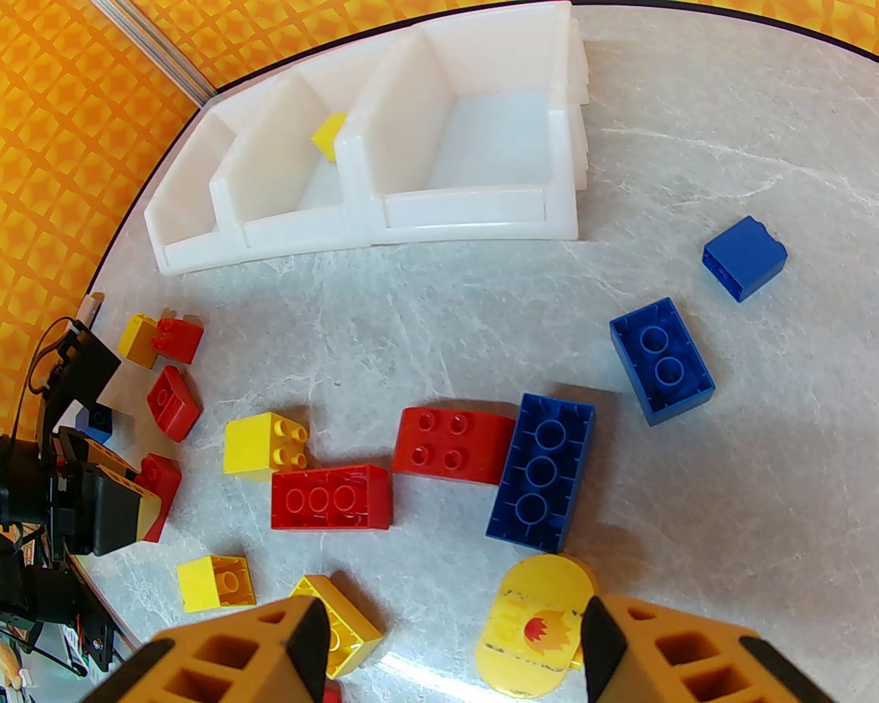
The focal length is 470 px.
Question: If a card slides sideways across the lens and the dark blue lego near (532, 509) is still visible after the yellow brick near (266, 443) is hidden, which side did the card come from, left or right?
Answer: Left.

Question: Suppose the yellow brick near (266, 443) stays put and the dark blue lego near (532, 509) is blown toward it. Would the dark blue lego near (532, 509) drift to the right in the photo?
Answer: No.

